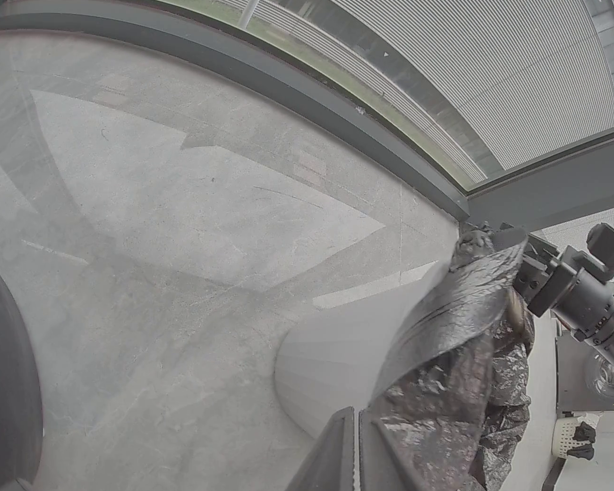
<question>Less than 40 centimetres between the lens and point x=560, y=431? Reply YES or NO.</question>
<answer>NO</answer>
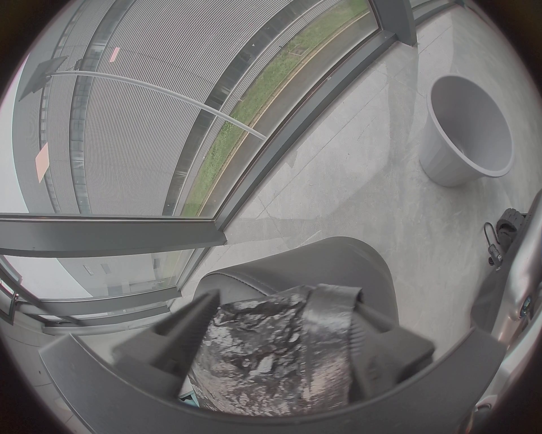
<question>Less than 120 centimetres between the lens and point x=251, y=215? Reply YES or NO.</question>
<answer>YES</answer>
